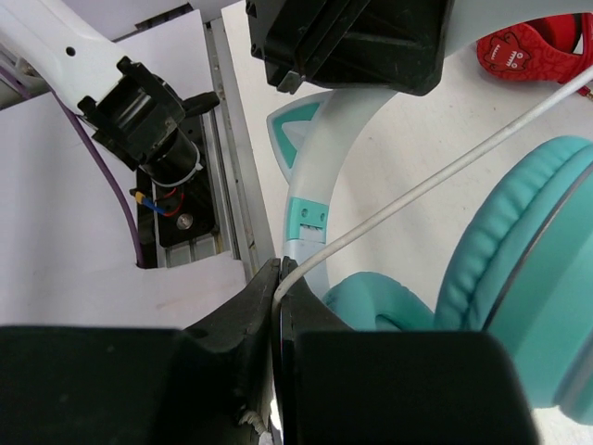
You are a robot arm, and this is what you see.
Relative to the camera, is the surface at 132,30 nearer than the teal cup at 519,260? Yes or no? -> No.
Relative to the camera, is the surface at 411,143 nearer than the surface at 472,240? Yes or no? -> No.
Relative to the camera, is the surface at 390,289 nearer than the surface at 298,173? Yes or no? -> Yes.
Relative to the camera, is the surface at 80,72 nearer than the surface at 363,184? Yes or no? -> Yes.
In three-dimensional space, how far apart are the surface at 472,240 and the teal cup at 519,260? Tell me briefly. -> approx 13 millimetres
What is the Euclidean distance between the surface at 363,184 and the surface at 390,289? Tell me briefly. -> Just about 237 millimetres.
